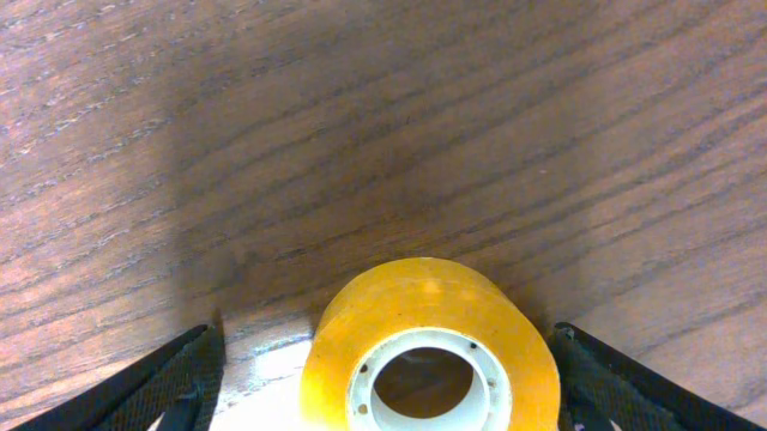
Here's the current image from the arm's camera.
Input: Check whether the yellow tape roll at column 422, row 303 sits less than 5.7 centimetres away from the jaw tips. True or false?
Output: true
